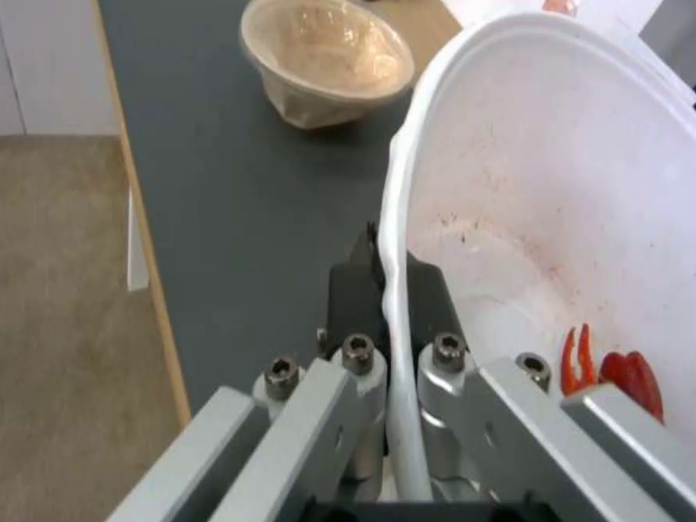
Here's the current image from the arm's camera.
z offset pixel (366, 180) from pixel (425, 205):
0.24 meters
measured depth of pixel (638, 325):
0.20 meters
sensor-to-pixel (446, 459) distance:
0.09 meters
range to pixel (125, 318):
1.00 meters
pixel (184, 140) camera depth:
0.36 meters
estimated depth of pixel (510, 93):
0.17 meters
